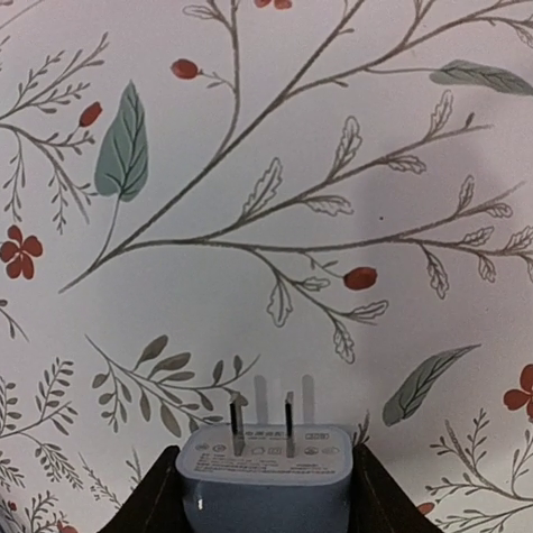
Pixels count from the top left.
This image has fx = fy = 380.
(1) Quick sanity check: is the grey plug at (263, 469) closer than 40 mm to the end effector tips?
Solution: Yes
